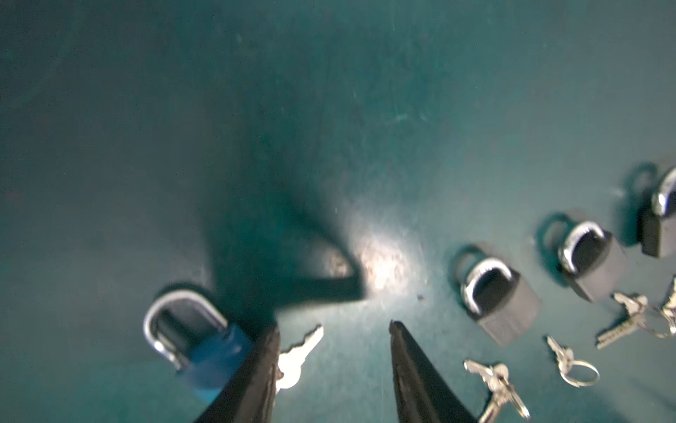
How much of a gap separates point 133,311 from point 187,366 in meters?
0.027

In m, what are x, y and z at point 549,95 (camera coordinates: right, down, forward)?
(0.094, -0.044, 0.103)

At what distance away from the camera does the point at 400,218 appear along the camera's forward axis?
3.95 inches

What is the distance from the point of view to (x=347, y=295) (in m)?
0.104

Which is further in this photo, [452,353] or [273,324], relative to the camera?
[452,353]

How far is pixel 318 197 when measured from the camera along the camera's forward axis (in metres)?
0.088

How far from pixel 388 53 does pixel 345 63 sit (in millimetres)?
16

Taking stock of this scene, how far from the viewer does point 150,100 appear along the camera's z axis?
0.223ft

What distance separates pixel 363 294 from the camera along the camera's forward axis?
106 mm

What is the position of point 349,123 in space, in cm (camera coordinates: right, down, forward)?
(0.5, -2.6, 8.4)

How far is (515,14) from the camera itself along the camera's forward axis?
0.090 meters

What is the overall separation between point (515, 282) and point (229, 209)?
13.4 centimetres

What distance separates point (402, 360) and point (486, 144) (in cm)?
8.7

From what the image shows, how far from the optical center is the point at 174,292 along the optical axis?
3.29 inches

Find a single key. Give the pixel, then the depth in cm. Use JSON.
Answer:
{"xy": [298, 357], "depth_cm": 10.6}

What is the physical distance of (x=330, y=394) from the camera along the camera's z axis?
0.118 m

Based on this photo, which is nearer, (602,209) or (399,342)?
(399,342)

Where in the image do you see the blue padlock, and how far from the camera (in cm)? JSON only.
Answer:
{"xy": [204, 348], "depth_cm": 8.9}
